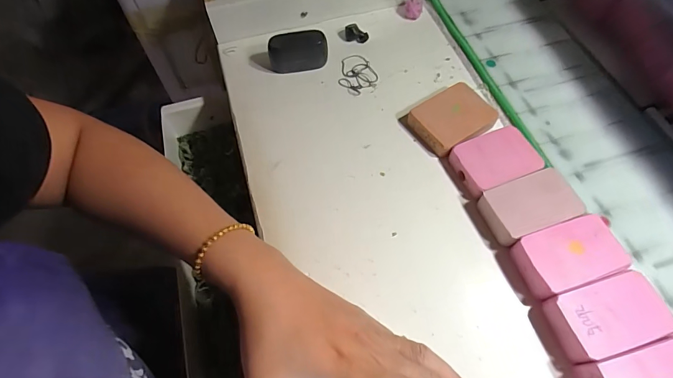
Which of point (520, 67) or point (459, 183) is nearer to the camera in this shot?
point (459, 183)

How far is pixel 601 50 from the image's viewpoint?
43.8cm

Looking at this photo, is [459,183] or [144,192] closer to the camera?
[144,192]

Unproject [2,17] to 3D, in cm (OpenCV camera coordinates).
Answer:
(-92.8, -47.7, 104.1)

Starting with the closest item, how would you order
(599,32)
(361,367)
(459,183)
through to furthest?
(361,367) < (459,183) < (599,32)

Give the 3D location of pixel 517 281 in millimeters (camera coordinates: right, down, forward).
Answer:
(143, 73, 295)

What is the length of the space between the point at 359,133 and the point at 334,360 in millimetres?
212

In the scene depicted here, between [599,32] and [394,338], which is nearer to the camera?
[394,338]

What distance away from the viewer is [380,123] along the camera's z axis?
369 millimetres

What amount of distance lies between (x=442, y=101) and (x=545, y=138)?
10.1cm

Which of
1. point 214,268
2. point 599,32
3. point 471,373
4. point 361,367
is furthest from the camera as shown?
point 599,32

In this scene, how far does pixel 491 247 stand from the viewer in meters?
0.309

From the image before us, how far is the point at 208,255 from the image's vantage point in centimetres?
24.5

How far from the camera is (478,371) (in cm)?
26.6

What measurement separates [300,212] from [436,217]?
11.8 cm

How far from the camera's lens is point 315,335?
8.96 inches

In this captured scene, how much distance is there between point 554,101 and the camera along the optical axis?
14.65 inches

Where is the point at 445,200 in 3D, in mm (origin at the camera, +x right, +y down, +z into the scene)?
(96, 10, 331)

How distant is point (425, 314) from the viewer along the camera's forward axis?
285 mm

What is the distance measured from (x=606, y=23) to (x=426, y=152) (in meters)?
0.279

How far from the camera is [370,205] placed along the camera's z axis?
33.1cm

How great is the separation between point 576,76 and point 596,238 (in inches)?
7.56

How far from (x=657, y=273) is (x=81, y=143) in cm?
45.3
